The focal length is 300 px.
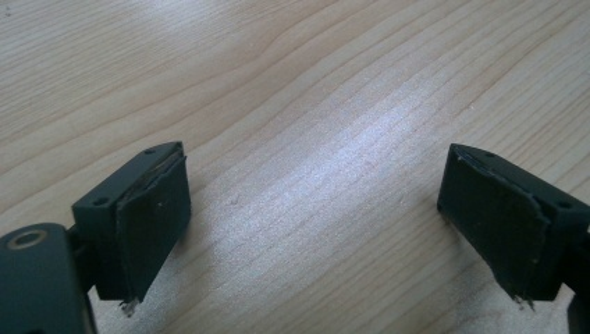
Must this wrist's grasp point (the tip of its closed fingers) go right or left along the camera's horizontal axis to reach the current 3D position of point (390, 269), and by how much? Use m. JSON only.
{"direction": "right", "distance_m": 0.026}

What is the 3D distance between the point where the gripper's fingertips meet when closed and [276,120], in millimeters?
20

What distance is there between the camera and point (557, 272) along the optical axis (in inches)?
2.50

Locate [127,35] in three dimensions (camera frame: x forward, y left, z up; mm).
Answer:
(132, 74, 58)

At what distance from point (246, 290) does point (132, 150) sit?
0.065 m

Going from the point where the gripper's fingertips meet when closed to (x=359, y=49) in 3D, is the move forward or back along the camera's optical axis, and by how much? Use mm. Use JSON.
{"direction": "forward", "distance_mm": 24}

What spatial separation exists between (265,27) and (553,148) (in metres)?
0.127

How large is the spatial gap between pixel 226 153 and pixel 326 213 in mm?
42

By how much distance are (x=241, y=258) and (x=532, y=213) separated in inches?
3.04

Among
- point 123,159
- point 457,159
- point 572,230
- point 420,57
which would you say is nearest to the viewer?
point 572,230

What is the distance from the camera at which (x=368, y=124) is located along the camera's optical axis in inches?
4.59

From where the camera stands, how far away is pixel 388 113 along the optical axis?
0.389ft

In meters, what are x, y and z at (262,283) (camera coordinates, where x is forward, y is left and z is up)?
(0.093, 0.010, -0.036)

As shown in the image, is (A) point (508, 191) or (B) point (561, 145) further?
(B) point (561, 145)

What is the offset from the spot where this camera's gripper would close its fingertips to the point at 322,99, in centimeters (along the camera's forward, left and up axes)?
(1.3, -0.6, 2.2)

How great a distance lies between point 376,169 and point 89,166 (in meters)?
0.103

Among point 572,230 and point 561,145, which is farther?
point 561,145

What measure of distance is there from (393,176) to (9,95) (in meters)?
0.152

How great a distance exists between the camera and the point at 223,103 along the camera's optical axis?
119 mm

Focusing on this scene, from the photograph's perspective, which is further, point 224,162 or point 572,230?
point 224,162

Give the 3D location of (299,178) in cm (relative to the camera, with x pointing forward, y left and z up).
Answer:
(10.7, -0.2, -0.4)

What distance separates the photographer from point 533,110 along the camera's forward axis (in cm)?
12.1

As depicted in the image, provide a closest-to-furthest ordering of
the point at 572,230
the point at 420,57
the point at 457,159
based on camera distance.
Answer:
the point at 572,230 < the point at 457,159 < the point at 420,57

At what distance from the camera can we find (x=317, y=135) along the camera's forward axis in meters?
0.114

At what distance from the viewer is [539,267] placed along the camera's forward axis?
0.063 metres

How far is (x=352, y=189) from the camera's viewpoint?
106 millimetres

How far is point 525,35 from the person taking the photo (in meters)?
0.137
